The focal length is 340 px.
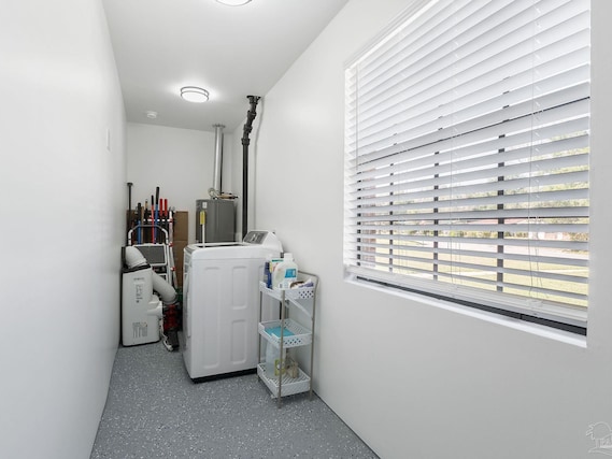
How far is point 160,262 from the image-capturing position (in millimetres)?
4187

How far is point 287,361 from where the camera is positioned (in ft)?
8.45

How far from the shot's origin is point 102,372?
219cm

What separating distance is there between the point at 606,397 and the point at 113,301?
3.19 meters

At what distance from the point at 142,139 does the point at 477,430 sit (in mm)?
4830

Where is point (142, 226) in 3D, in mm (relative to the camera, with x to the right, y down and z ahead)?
(-2082, -40, 4332)

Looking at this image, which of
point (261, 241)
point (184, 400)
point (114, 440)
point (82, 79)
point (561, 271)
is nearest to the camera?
point (561, 271)

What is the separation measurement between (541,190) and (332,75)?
1.58 m

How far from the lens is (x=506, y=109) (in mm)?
1236

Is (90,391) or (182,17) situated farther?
(182,17)

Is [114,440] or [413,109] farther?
[114,440]

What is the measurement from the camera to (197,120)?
4453 millimetres

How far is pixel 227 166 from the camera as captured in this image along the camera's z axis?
195 inches

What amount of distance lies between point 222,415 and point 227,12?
2.60 m

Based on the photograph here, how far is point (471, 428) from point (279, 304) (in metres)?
1.84

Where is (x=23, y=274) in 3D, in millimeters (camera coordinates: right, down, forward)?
(-713, 114, 855)

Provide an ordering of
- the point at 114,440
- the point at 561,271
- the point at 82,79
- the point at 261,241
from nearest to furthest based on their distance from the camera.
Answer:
the point at 561,271 → the point at 82,79 → the point at 114,440 → the point at 261,241

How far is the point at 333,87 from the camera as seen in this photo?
2.27m

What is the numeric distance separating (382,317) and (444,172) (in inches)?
31.4

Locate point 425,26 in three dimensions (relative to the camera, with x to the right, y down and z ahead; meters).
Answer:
(0.54, -0.91, 1.54)

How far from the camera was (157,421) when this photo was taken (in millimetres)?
2113

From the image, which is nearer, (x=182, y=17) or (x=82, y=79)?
(x=82, y=79)

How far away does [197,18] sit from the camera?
227cm
